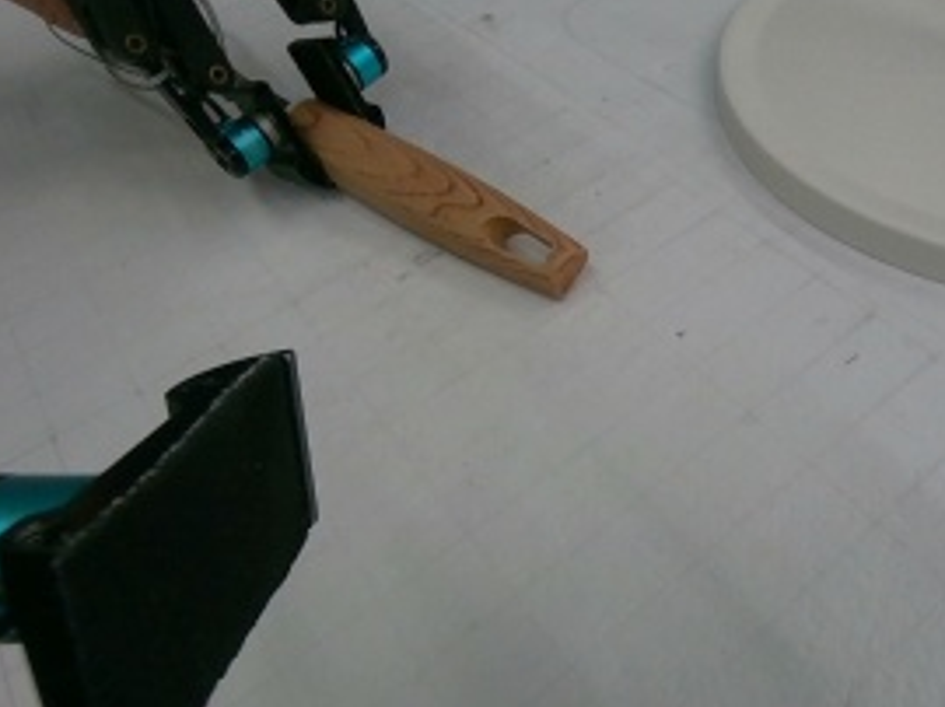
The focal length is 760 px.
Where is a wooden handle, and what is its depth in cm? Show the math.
Position in the image: (421, 190)
Endpoints: (414, 233), (451, 165)
Span in pixels = √((451 - 414)² + (233 - 165)²) = 77 px
Real span ≈ 2.3 cm
Depth = focal length · real span / span in pixels = 760 · 2.3 / 77 = 22.7 cm
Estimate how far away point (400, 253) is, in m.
0.24
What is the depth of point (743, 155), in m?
0.25
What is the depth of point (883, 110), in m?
0.24
